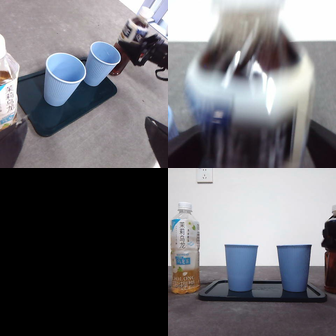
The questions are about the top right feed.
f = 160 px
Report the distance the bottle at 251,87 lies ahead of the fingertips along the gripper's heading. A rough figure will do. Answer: 4 cm
